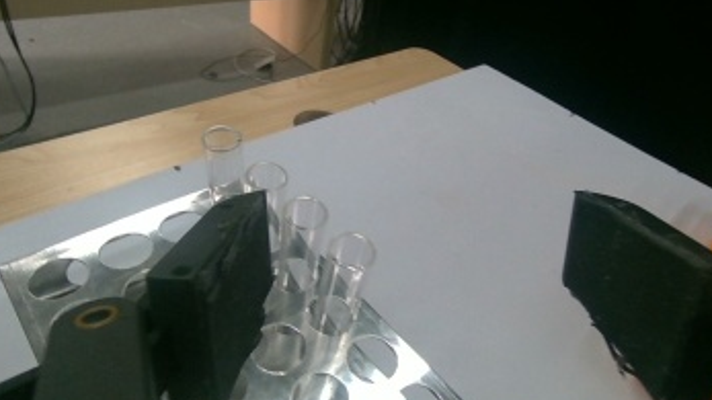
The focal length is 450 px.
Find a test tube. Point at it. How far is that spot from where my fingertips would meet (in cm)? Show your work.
Where the fingertips would meet: at (413, 238), depth ≈ 11.2 cm
Test tube: at (220, 136), depth ≈ 17.2 cm
Ahead = object depth - fingertip depth = 17.2 - 11.2 = 6.0 cm
Right of the fingertips ≈ -6.9 cm
Down from the fingertips ≈ -3.6 cm
Total distance = sqrt(ahead^2 + right^2 + down^2) = sqrt(6.0^2 + (-6.9)^2 + (-3.6)^2) = 9.8 cm
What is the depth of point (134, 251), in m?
0.17
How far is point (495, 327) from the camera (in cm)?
26.6
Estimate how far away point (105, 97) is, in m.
1.51
